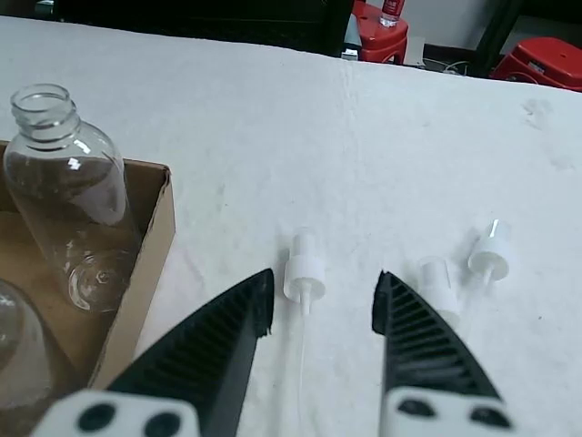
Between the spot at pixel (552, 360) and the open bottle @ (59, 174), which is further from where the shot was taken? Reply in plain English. Of the pair the open bottle @ (59, 174) and the spot at pixel (552, 360), the one farther out is the spot at pixel (552, 360).
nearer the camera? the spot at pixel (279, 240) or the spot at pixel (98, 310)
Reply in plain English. Comparing the spot at pixel (279, 240) and the spot at pixel (98, 310), the smaller distance from the camera belongs to the spot at pixel (98, 310).
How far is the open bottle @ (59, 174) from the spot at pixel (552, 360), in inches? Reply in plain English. The real-world distance between the open bottle @ (59, 174) and the spot at pixel (552, 360) is approximately 11.6 inches.
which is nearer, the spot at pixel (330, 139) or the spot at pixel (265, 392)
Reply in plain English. Of the spot at pixel (330, 139) and the spot at pixel (265, 392), the one in front from the camera's view is the spot at pixel (265, 392).
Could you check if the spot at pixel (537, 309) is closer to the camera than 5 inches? No
